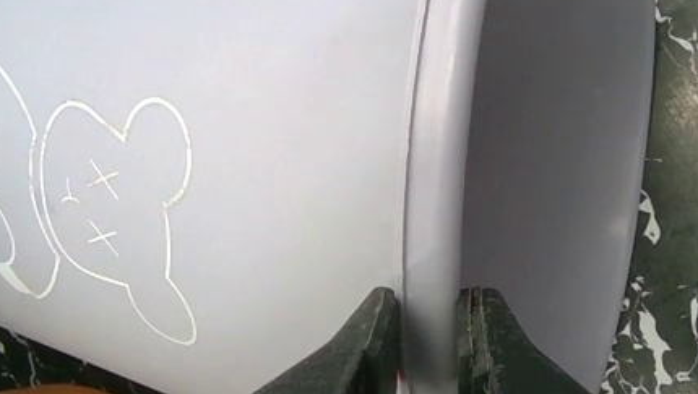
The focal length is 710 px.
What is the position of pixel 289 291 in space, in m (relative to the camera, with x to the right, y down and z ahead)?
(-0.013, 0.021, 0.161)

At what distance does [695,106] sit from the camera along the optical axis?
31.9 cm

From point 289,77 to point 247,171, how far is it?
0.024m

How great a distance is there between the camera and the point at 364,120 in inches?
5.52

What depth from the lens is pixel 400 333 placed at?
136mm

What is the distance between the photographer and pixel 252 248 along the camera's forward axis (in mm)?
165

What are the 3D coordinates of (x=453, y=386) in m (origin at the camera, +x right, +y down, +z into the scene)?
(0.022, 0.039, 0.143)

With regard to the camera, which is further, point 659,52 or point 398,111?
point 659,52

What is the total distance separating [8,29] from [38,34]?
13mm

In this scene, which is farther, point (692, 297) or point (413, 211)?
point (692, 297)

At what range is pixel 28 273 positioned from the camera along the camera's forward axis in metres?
0.231

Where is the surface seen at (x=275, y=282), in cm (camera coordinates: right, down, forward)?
(-1.6, 2.0, 16.3)

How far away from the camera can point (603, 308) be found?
278 millimetres

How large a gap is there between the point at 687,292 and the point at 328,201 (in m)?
0.244

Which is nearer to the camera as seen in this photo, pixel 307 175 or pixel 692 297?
pixel 307 175

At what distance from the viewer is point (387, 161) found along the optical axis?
13.8 cm

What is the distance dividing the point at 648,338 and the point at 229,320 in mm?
235

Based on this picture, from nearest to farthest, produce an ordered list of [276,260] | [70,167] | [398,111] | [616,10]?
[398,111] < [276,260] < [70,167] < [616,10]

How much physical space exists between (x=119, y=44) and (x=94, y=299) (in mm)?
75

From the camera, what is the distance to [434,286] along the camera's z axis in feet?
0.452

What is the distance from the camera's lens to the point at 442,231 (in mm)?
134

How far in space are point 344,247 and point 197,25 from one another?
0.062 m

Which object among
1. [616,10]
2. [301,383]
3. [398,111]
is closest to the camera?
[301,383]
